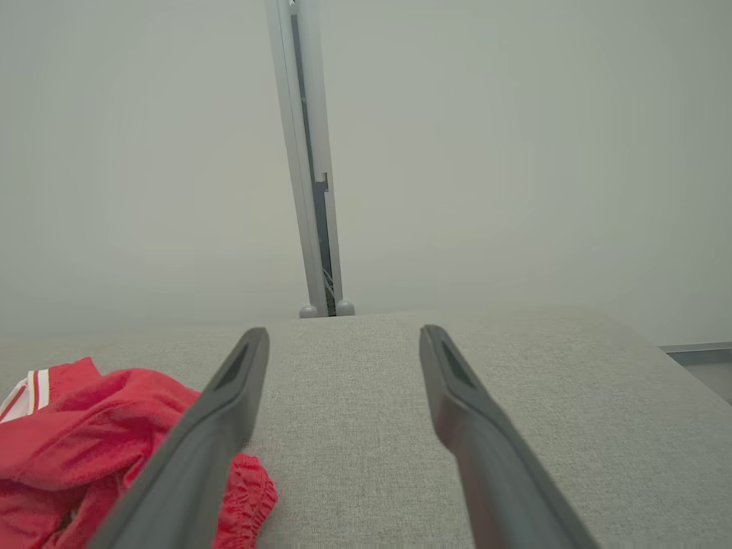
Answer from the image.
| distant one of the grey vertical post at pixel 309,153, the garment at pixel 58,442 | The grey vertical post |
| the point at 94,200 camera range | 66.3 cm |
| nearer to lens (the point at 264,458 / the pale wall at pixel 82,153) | The point at 264,458 |
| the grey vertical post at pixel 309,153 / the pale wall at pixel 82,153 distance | 39.5 cm |
